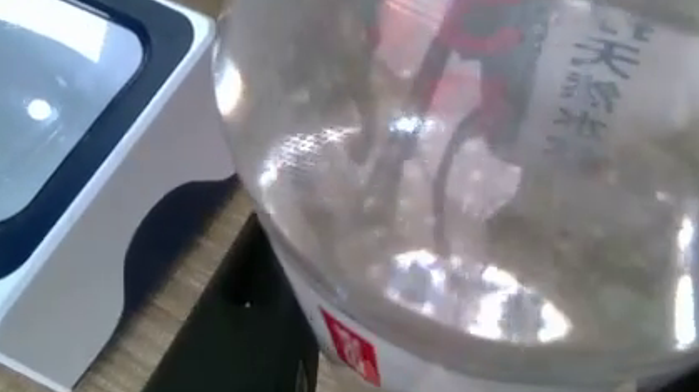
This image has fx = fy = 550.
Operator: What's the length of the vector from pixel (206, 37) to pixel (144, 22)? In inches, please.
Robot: That's roughly 0.8 inches.
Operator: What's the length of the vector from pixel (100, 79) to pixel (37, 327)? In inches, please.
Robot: That's roughly 2.9 inches.
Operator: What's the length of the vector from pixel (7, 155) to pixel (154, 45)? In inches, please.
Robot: That's roughly 2.0 inches.
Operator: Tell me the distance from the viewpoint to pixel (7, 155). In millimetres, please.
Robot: 166 millimetres.
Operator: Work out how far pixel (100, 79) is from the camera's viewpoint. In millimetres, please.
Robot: Around 175 millimetres.
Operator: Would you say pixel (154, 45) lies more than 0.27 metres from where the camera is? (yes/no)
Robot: no
